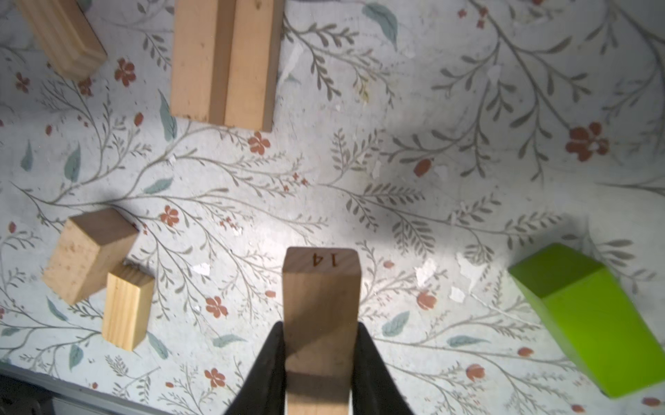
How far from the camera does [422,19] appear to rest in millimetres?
123

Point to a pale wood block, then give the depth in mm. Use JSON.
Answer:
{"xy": [320, 287], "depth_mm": 71}

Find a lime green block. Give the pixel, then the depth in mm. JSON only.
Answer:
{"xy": [590, 323], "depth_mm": 108}

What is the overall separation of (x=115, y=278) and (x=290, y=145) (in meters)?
0.166

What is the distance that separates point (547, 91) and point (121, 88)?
25.8 centimetres

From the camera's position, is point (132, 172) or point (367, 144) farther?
point (132, 172)

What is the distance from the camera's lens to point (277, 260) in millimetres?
165

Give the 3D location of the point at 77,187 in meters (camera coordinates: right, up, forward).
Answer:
(-0.194, 0.011, 0.185)

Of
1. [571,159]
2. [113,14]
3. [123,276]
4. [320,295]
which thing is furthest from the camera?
[123,276]

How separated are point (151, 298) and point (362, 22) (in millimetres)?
241

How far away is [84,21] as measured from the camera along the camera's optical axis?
6.06 inches

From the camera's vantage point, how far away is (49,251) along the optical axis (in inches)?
8.05

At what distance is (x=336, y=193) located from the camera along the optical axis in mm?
148

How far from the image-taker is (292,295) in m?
0.072

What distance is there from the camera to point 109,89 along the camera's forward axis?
16.4 cm

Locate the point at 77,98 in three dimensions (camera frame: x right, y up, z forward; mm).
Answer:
(-177, 71, 170)

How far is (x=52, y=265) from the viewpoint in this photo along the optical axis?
0.165 meters

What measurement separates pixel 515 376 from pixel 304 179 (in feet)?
0.589

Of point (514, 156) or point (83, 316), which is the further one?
point (83, 316)
